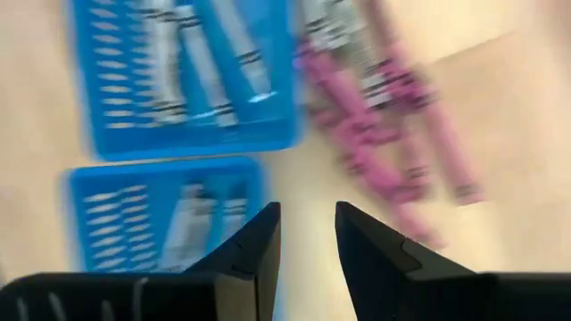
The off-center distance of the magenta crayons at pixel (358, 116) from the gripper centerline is 3.6 centimeters to the right.
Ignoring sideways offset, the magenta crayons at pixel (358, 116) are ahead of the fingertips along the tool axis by 8.3 centimeters.
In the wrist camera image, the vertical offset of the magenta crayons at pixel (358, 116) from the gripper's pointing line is 1.9 centimeters up.
